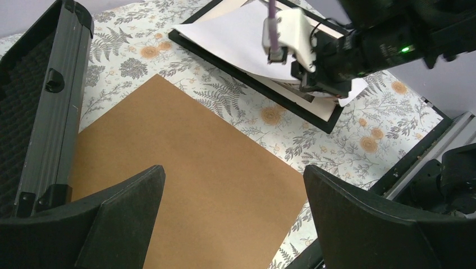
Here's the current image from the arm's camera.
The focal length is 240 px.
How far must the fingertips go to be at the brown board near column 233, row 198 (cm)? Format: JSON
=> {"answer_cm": 28.6}
